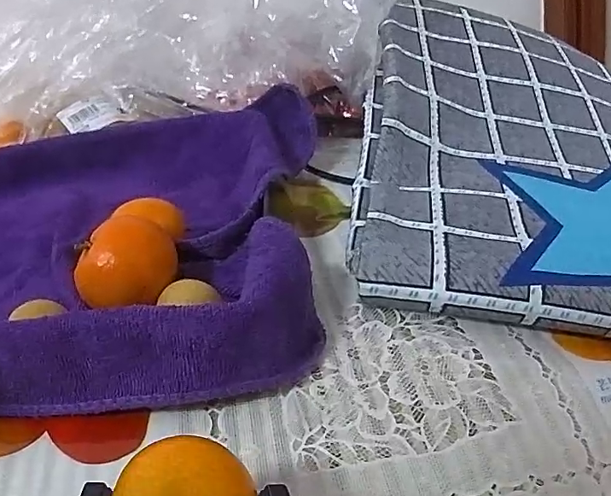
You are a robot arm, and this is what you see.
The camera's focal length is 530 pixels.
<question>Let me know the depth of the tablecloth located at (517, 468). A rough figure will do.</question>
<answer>15 cm</answer>
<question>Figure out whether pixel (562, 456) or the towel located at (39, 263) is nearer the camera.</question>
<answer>pixel (562, 456)</answer>
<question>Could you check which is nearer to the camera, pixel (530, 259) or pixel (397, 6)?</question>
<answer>pixel (530, 259)</answer>
